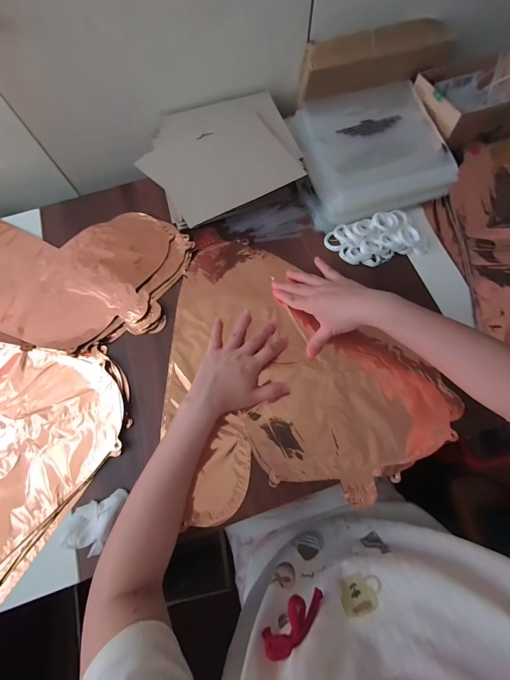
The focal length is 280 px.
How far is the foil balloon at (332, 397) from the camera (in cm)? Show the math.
Opposite edges: (162, 406), (464, 406)
Real size: about 43.8 cm
Size in pixels = 464 - 162 = 302 px
Depth = focal length * real size / size in pixels = 280 * 43.8 / 302 = 40.6 cm
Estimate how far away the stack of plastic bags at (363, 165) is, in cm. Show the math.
Opposite edges: (306, 171), (439, 132)
Real size: about 23.5 cm
Size in pixels = sqrt((439 - 306)^2 + (171 - 132)^2) = 139 px
Depth = focal length * real size / size in pixels = 280 * 23.5 / 139 = 47.3 cm
